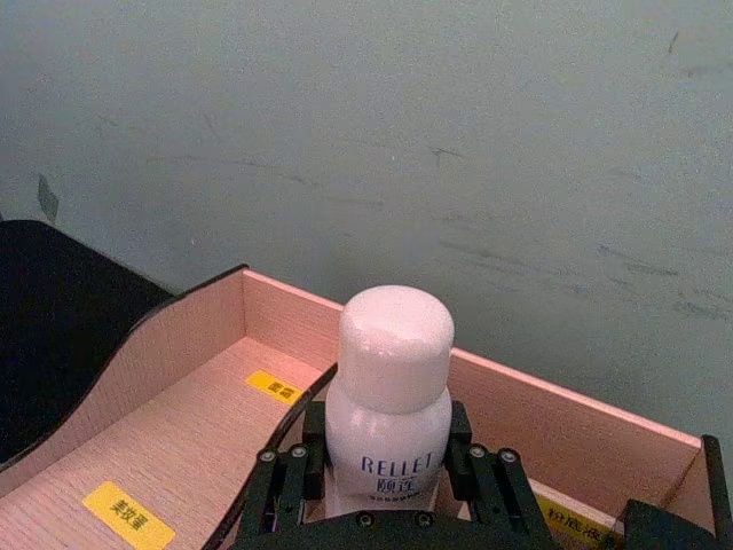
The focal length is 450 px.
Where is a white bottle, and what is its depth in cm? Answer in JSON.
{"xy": [387, 400], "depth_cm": 12.6}
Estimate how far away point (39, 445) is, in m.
0.22
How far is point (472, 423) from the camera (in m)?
0.25
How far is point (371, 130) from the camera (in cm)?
30.7
